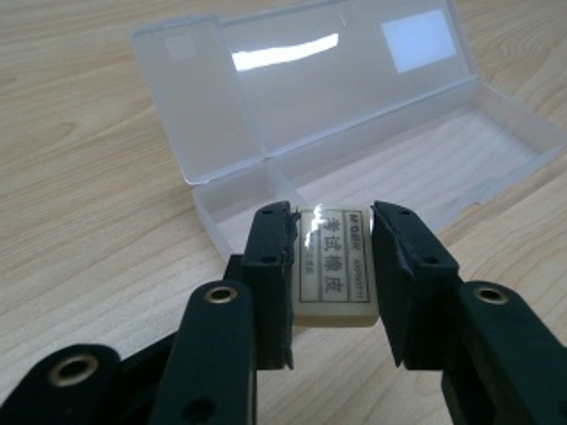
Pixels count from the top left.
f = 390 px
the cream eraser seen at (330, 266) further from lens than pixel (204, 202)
Nope.
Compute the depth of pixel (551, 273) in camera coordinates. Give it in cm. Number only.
18.6
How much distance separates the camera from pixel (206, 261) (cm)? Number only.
18.0
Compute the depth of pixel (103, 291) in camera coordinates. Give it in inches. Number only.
6.6
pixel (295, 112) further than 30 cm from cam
Nope.
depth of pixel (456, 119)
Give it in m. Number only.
0.261
